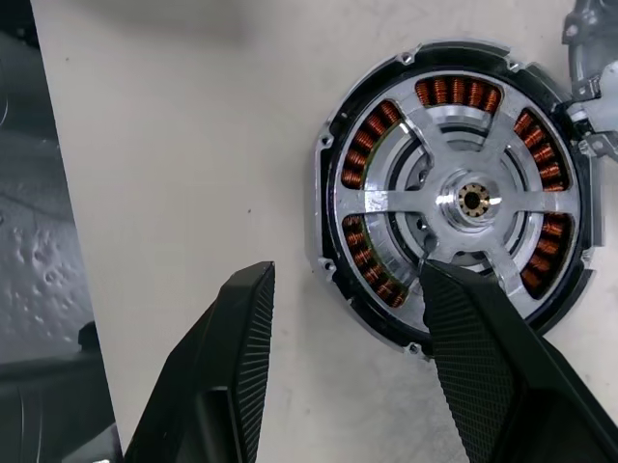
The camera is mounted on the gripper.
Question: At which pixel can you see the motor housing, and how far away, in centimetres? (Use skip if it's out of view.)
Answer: (x=454, y=198), 11 centimeters

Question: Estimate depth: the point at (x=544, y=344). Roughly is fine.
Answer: About 6 centimeters

